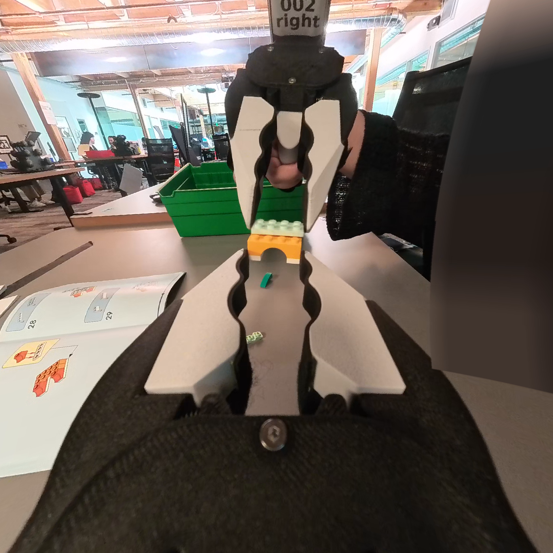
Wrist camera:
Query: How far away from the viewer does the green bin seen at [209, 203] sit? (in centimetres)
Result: 44.0 centimetres.
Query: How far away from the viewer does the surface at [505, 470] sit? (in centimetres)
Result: 13.2 centimetres.
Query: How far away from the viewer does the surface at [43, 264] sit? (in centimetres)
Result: 41.9 centimetres.
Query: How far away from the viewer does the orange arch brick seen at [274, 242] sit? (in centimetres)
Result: 13.8 centimetres.
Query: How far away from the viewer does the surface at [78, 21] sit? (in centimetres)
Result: 425.0 centimetres.
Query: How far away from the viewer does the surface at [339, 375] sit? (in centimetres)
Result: 6.6 centimetres.
